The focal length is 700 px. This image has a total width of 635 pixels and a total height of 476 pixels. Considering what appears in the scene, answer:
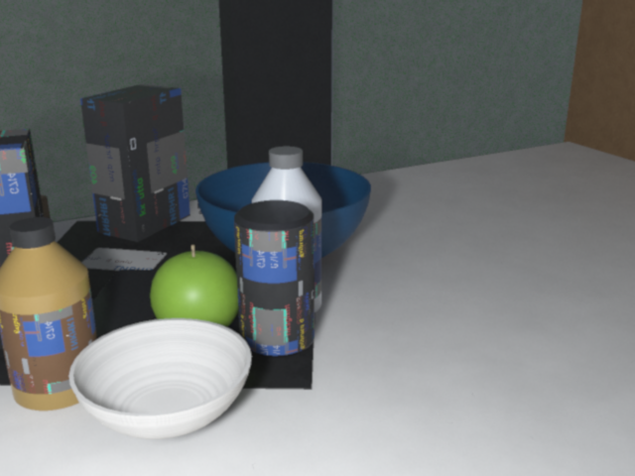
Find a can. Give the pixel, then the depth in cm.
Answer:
[276,277], 56.4 cm

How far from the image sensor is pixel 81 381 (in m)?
0.506

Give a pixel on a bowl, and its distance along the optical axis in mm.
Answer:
(161, 376), 558 mm

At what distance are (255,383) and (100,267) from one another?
11.41 inches

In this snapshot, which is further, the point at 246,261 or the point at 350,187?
the point at 350,187

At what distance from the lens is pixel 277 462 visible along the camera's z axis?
47.7cm

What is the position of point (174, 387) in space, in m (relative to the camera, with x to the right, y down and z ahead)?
(-0.113, 0.117, 0.550)

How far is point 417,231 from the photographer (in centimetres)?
86.8

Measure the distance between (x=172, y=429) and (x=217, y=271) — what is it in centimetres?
16.9

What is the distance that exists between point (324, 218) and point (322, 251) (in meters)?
0.050

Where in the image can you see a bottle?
[42, 315]

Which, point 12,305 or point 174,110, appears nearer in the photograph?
point 12,305

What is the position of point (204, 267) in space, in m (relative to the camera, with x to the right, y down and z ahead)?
(-0.096, 0.025, 0.598)

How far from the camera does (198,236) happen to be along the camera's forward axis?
2.789 ft

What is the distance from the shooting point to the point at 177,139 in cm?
86.3

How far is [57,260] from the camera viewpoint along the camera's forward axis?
507mm

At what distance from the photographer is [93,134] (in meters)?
0.806

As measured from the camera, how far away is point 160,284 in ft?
1.959

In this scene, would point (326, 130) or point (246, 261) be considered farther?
point (326, 130)
